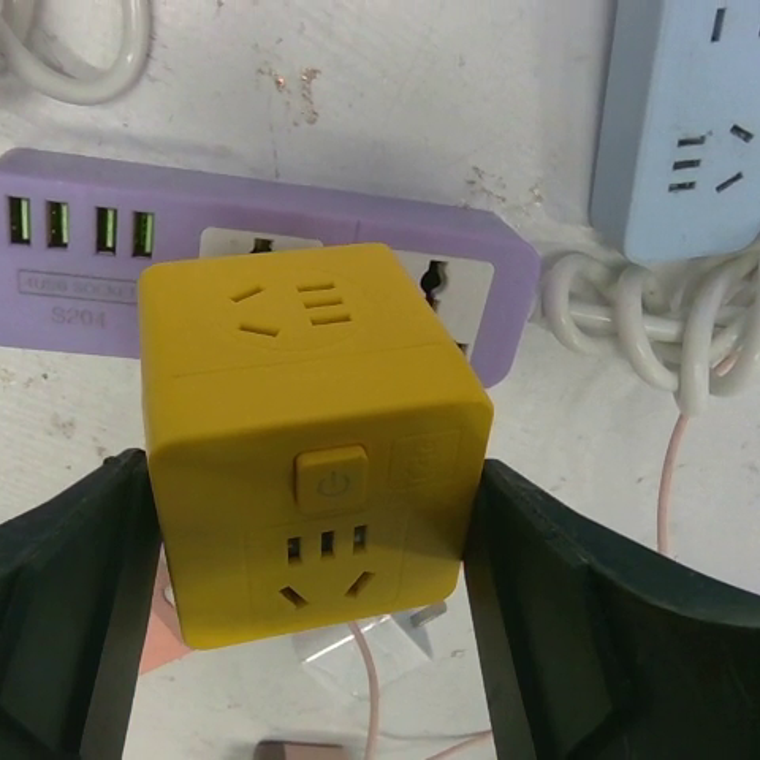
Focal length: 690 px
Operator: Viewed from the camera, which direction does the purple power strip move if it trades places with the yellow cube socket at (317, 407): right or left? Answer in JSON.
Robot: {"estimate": "right"}
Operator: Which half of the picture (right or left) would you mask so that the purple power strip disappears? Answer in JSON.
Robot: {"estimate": "left"}
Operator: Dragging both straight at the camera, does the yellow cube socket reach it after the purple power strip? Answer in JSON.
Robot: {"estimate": "no"}
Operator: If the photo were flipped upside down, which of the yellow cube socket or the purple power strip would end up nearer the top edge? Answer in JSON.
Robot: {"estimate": "the yellow cube socket"}
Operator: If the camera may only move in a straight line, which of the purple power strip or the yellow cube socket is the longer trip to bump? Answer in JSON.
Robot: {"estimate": "the purple power strip"}
